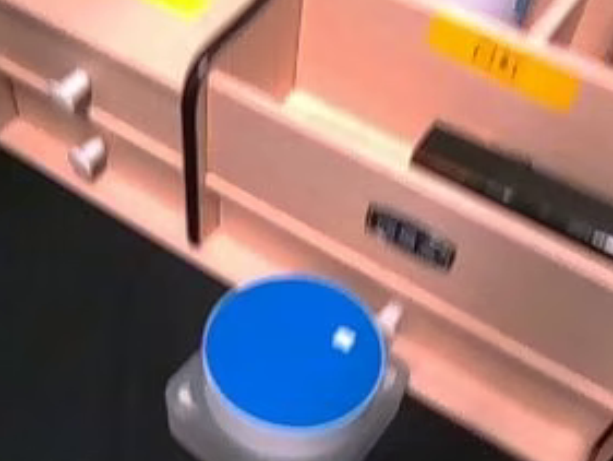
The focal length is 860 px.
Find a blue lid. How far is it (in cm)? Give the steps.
Pixel: (291, 346)
Opposite edges: (203, 353), (385, 353)
Span in the image = 385 - 203 = 182 px
Actual span ≈ 5.3 cm
Distance = focal length · actual span / span in the image = 860 · 5.3 / 182 = 25.0 cm
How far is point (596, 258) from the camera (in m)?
0.27
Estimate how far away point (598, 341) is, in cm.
24.1
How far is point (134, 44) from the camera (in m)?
0.29
